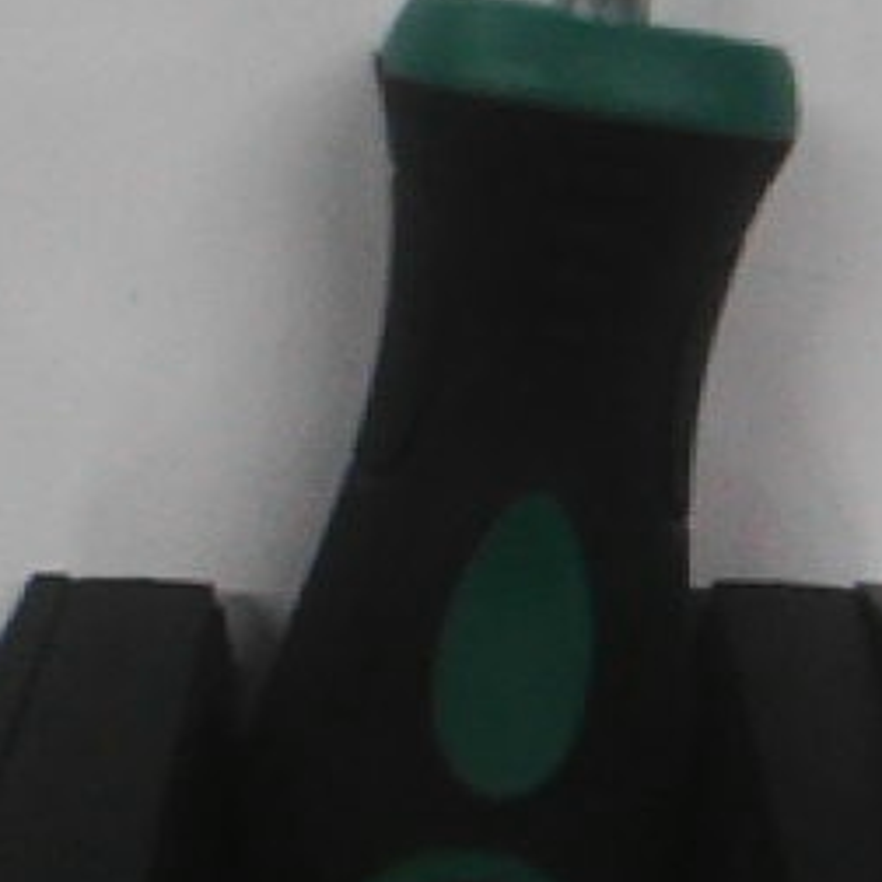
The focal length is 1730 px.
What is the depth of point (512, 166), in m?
0.098
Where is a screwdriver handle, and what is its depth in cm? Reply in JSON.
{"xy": [467, 764], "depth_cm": 9.8}
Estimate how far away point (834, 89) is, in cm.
12.2
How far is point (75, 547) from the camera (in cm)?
11.9
